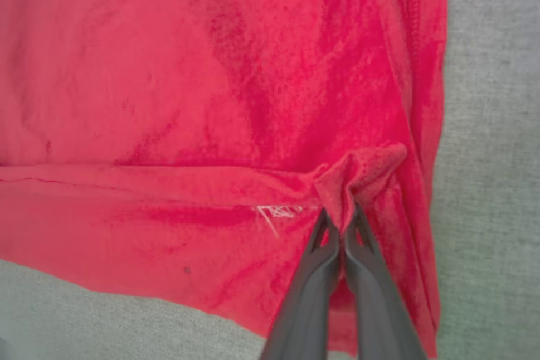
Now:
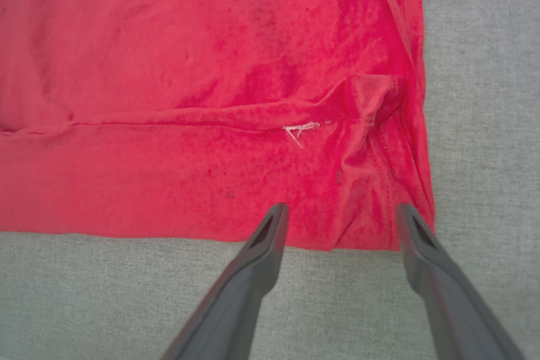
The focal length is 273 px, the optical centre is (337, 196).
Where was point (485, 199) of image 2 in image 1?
[517, 288]
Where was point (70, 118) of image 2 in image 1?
[45, 150]
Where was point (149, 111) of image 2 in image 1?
[112, 146]
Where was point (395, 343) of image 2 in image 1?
out of view
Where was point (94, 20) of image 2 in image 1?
[64, 33]
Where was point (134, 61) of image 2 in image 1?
[99, 83]
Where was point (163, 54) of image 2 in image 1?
[125, 75]
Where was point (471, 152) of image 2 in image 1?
[503, 220]
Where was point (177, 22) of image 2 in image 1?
[139, 31]
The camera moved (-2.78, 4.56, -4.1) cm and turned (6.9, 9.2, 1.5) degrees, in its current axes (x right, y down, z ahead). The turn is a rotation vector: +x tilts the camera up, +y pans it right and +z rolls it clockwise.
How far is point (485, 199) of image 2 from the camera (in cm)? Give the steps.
Same point in image 1: (517, 288)
Lens distortion: small
With the camera's turn undone = (517, 288) rotated by (-6.9, -9.2, -1.5) degrees = (469, 312)
Disparity in y = 312 - 199 = 113 px
Pixels from centre = 312 - 196 = 116 px
Depth = (focal length * move down - pixels from centre * move ahead) / disparity = (273 * 4.56 - 116 * (-4.1)) / 113 = (1244.88 - (-475.6)) / 113 = 1720.48 / 113 = 15.2 cm
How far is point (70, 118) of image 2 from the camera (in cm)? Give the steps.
Same point in image 1: (45, 150)
Lens distortion: too large to triangulate
Depth ~ 17.5 cm
